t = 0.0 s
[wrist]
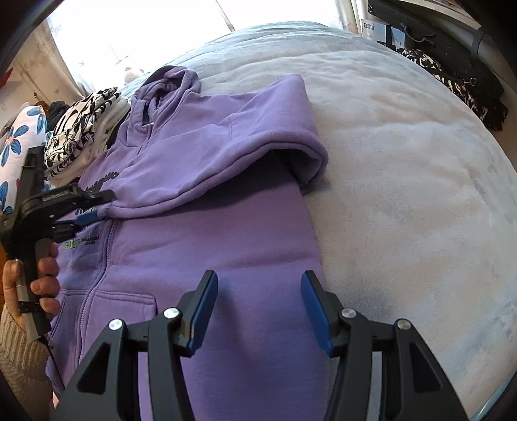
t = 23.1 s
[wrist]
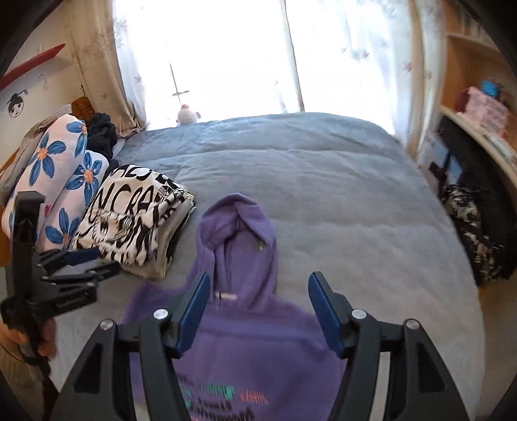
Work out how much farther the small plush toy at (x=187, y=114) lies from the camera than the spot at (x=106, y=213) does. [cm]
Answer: 63.8cm
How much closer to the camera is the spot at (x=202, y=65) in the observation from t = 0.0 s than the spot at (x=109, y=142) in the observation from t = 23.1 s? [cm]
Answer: 37.9cm
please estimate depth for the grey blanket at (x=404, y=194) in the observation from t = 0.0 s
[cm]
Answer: 14.7cm
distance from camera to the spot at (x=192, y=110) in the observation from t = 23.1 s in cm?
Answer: 106.7cm
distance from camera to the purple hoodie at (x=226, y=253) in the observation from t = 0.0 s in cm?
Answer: 15.2cm
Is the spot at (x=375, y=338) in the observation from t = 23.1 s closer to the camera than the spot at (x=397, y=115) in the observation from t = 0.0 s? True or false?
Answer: true
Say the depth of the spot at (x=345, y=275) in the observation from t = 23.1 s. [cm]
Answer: 40.0cm
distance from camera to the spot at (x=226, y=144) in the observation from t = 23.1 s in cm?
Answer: 79.0cm
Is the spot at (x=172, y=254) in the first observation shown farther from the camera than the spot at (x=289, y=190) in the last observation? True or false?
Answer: false
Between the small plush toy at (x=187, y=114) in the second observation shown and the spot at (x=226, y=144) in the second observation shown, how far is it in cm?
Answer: 53.5cm
